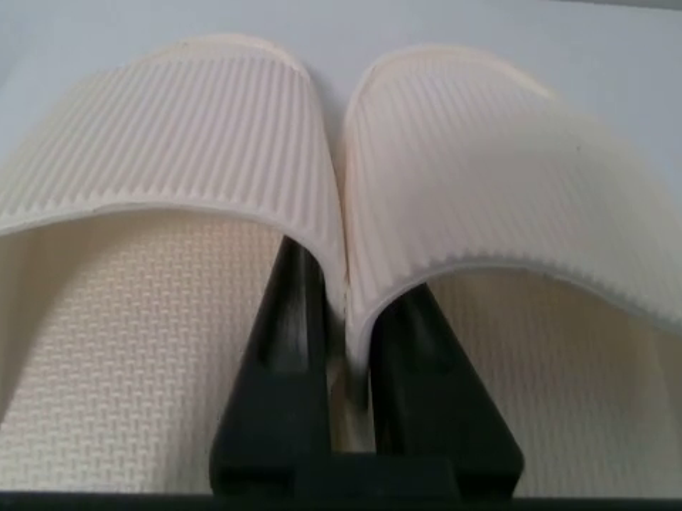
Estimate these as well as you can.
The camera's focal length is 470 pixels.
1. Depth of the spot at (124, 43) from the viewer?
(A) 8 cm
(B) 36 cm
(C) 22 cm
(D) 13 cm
C
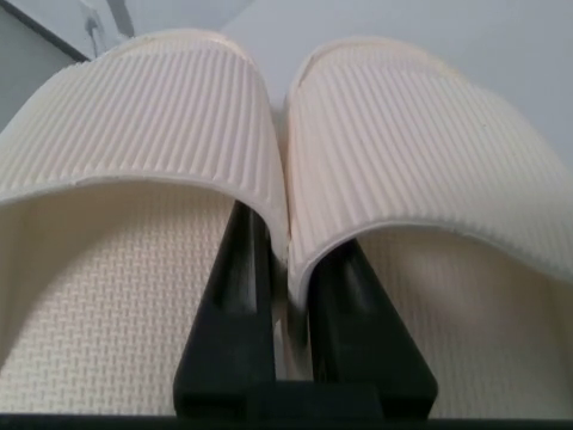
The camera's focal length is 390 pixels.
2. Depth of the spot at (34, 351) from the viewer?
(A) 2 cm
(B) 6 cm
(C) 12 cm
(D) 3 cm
C
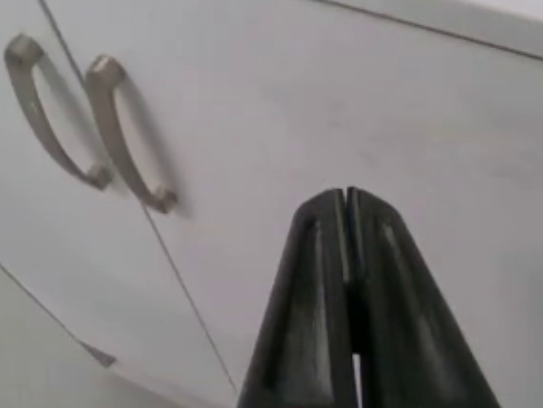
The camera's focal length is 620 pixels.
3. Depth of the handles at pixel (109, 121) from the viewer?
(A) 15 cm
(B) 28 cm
B
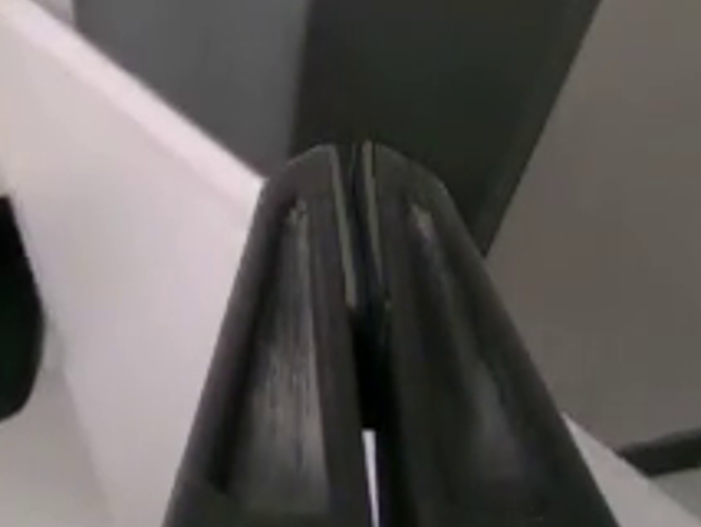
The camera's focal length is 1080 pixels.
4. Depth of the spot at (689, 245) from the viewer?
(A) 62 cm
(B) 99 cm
A
